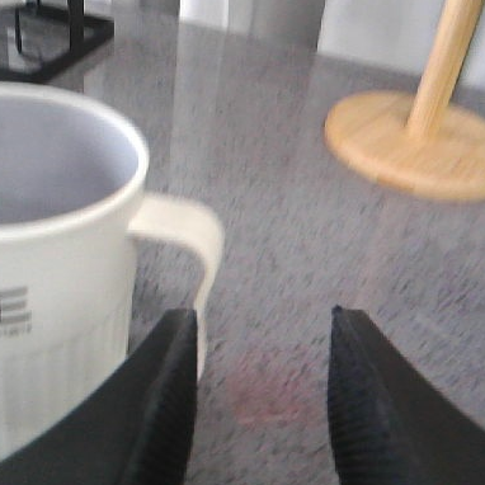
If the black rack at pixel (28, 43) were pushed a little toward the right edge of the frame, would it get farther from the centre?

no

A person stands opposite the camera, facing it. Is 'reach right from the cup at pixel (5, 202)' the right advice for getting the wooden mug tree at pixel (420, 145)?

no

After mirroring the image horizontally, which of the two has the larger x coordinate, the wooden mug tree at pixel (420, 145) or the cup at pixel (5, 202)?

the cup

To reach the black rack at pixel (28, 43) from the image centre, should the gripper move away from or towards the image's left edge?

towards

Of the wooden mug tree at pixel (420, 145) and the cup at pixel (5, 202), is the wooden mug tree at pixel (420, 145) the one that isn't nearer the camera?

yes

If this were one lens of a stereo pair, which would show the larger disparity between left and right images: the cup at pixel (5, 202) or the wooden mug tree at pixel (420, 145)?

the cup

